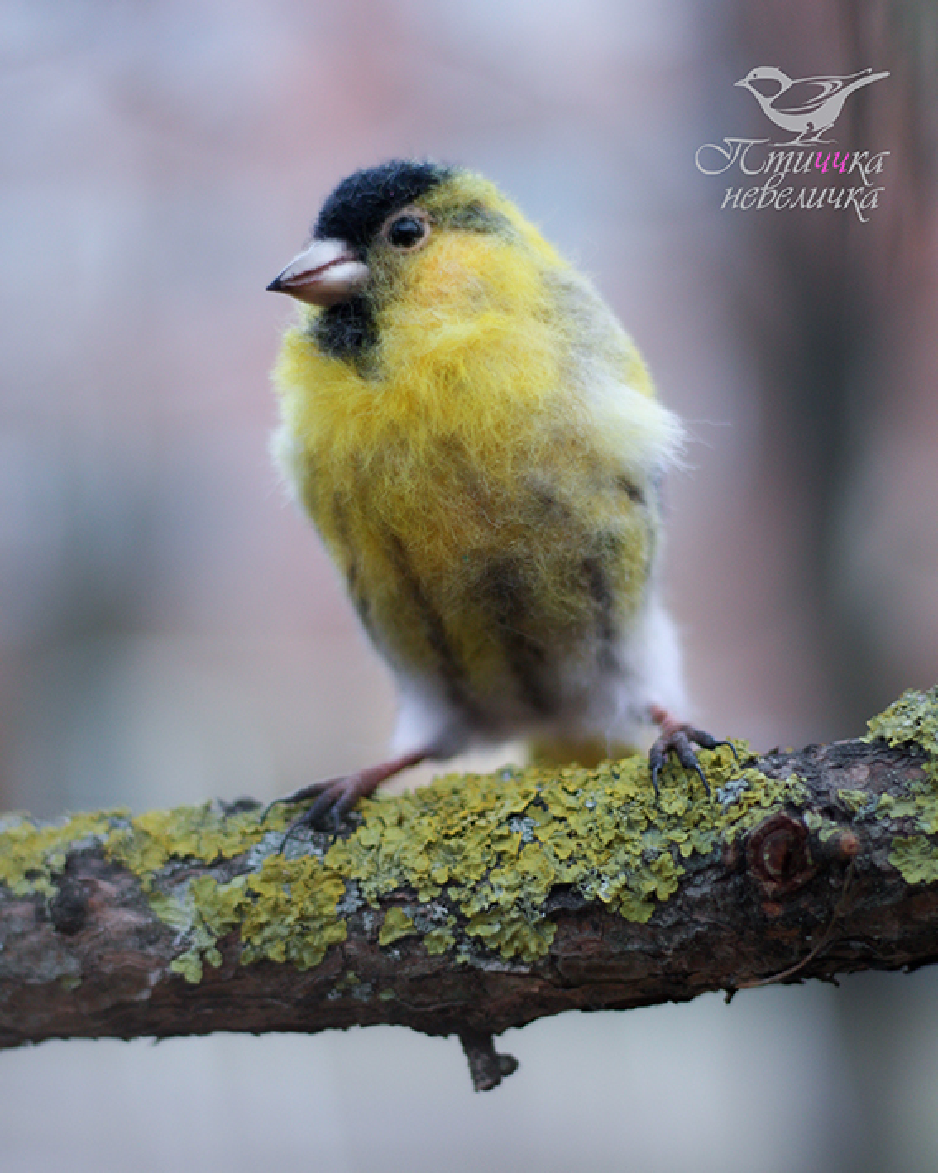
### What's the camera's distance to the felted bird figurine at (482,473) in inches? Use a full sentence.
The felted bird figurine at (482,473) appears at a camera distance of 6.9 inches.

### Give the 3D distance separating the felted bird figurine at (482,473) and the point at (462,336). (Unit: inches) Use a full sentence.
A straight line from the felted bird figurine at (482,473) to the point at (462,336) would be 0.8 inches long.

### What's the distance to the point at (462,336) from the camera position in inches? Use a full sentence.
In this image, the depth of the point at (462,336) is roughly 6.9 inches.

### Give me the depth of the point at (904,45). (Unit: inches) Use a full sentence.
The distance from the camera to the point at (904,45) is 8.8 inches.

### whether the point at (915,773) is farther from the viewer than the point at (614,636)
no

### Estimate how far the point at (915,773) lies from the point at (904,45) in the physical scene. (Unit: inches) Use a full sentence.
The distance from the point at (904,45) to the point at (915,773) is 5.4 inches.

